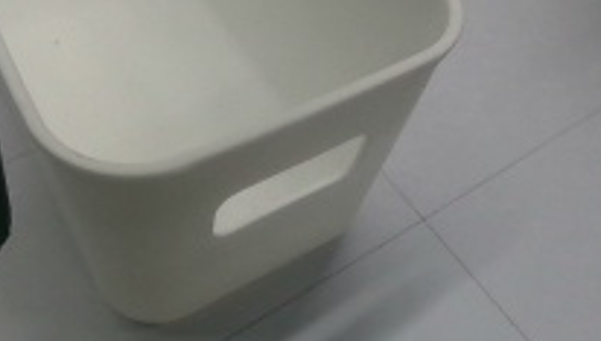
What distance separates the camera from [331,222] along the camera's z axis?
19.0 cm

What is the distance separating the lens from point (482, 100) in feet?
0.84

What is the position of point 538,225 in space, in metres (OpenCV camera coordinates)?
(0.084, 0.019, 0.227)

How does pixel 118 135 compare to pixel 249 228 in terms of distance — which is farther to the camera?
pixel 118 135

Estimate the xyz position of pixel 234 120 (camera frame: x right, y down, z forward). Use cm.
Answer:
(-2.5, -1.8, 23.4)

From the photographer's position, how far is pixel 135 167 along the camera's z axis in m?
0.11

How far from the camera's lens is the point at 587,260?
8.74 inches

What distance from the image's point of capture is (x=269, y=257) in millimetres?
183

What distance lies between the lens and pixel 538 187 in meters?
0.24

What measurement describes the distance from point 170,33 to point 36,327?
0.416ft

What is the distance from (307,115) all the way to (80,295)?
0.11m

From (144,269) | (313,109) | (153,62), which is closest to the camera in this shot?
(313,109)

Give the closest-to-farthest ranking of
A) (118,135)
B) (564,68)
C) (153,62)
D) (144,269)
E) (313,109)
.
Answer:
(313,109) < (144,269) < (118,135) < (153,62) < (564,68)

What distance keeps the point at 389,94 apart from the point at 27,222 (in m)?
0.13

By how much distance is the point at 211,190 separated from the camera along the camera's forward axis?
0.404ft

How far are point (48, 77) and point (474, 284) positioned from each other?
17.1cm

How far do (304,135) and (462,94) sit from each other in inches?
5.84

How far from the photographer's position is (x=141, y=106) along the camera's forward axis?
0.23 metres

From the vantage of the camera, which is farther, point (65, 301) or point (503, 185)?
point (503, 185)

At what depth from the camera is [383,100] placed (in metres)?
0.14

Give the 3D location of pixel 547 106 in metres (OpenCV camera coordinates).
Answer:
(0.100, -0.026, 0.260)

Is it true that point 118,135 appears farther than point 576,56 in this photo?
No

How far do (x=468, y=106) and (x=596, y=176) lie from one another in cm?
5.4
